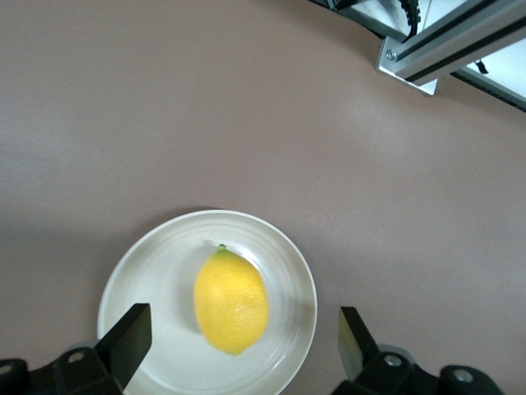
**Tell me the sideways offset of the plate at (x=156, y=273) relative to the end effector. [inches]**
left: 3.5 inches

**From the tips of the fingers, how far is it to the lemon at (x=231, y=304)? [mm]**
roughly 91 millimeters

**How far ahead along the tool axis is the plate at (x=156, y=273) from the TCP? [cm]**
roughly 12.2 centimeters

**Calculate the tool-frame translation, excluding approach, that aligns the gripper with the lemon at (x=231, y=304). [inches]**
left: 0.7 inches and down: 1.1 inches

